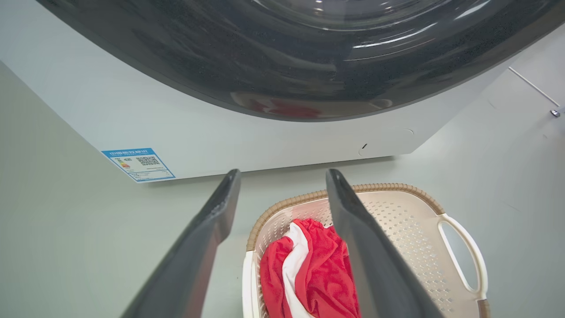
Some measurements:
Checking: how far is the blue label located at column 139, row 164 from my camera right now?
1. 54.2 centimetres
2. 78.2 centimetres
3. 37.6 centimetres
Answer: 3
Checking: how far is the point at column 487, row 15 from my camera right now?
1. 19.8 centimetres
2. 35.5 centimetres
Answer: 1
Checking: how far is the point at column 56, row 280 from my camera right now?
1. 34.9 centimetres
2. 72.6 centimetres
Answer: 1
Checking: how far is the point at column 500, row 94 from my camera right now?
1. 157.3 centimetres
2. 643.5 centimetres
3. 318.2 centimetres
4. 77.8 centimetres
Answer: 4
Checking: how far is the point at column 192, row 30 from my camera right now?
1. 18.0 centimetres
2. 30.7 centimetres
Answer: 1
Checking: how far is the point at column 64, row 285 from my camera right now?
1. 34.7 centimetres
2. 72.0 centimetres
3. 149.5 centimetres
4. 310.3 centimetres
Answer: 1
